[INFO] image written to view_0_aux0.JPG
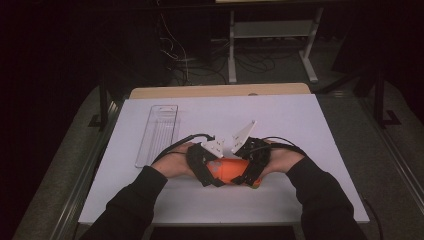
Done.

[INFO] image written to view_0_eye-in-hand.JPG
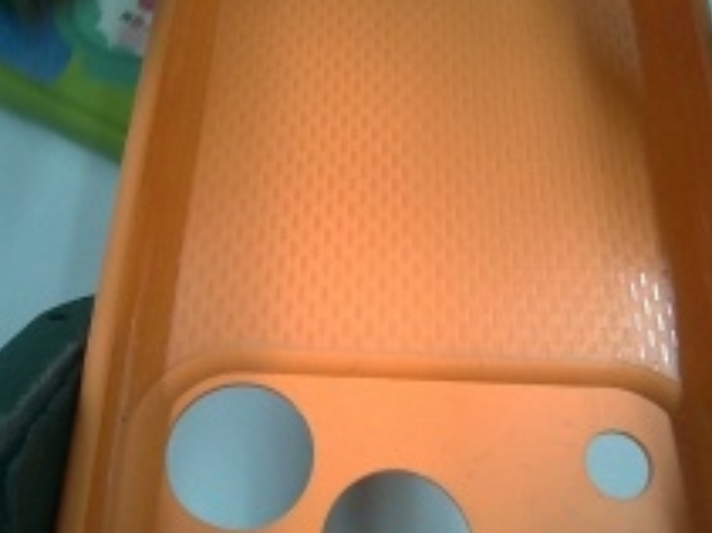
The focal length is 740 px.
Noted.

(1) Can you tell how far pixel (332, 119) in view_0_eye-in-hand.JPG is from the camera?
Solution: ~3.8 inches
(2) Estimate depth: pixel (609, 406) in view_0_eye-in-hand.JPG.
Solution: ~3.2 inches
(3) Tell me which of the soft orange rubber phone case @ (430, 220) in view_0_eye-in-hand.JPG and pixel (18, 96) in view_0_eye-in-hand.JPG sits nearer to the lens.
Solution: the soft orange rubber phone case @ (430, 220) in view_0_eye-in-hand.JPG
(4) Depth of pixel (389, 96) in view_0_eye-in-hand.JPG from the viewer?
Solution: ~3.9 inches
